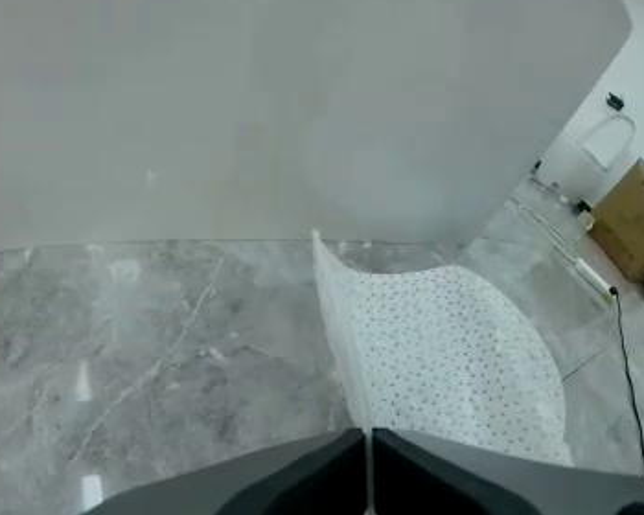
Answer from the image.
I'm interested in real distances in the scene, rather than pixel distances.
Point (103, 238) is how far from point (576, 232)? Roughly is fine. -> 203 cm
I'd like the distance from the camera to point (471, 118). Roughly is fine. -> 35 cm
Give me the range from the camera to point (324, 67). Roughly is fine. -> 26 cm
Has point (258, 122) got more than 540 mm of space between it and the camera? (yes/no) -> No
